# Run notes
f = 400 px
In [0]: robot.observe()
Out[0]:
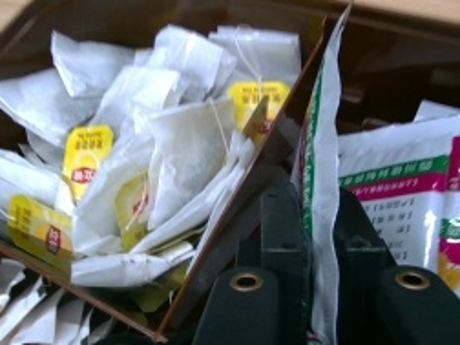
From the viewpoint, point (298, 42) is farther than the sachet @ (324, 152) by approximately 8 cm.
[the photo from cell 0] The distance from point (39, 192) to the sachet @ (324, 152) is 11 cm.
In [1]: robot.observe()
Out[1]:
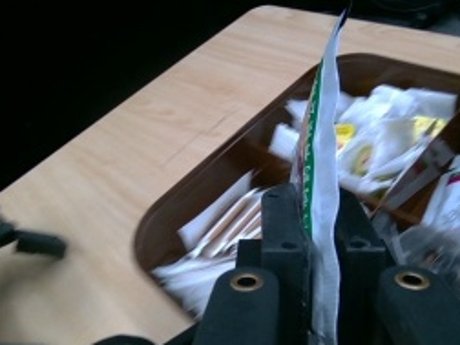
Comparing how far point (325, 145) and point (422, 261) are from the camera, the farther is point (422, 261).
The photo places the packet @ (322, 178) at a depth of 8 cm.
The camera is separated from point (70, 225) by 40 cm.
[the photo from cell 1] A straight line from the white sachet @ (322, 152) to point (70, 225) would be 36 cm long.
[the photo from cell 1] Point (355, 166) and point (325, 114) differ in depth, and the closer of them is point (325, 114).
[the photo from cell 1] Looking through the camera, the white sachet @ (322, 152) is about 8 cm away.
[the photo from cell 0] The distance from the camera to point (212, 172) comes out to 14 cm.
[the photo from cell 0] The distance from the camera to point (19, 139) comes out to 18 cm.
